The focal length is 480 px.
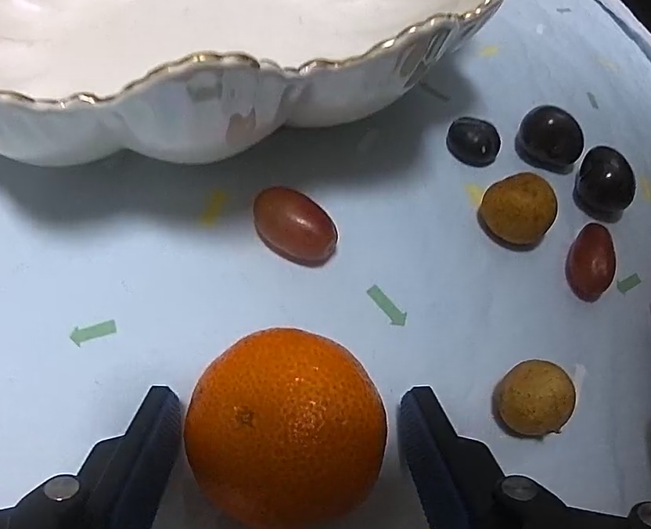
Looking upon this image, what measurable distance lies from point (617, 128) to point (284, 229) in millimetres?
191

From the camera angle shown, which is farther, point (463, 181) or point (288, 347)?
point (463, 181)

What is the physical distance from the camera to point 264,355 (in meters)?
0.101

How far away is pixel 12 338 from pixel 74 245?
0.126 ft

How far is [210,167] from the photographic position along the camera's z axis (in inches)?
6.66

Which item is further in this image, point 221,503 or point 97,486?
point 221,503

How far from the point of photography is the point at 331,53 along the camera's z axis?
0.202 metres

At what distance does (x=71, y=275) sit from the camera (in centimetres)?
14.0

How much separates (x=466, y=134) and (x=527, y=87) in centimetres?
7.4

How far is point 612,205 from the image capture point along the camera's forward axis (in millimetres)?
171

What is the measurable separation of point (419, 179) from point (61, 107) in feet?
0.416

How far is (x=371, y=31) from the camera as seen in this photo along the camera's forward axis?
0.210 m

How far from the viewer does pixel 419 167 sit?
7.12 inches

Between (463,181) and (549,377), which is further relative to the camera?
(463,181)

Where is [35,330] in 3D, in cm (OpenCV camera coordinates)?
(-9.0, 2.0, 12.9)

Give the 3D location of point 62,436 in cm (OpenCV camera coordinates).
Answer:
(-7.3, 4.8, 11.4)

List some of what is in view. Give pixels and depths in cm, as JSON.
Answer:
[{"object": "orange", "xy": [285, 428], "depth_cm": 9.1}, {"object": "white scalloped bowl", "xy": [170, 0], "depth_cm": 22.4}]

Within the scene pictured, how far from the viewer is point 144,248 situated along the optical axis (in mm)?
149
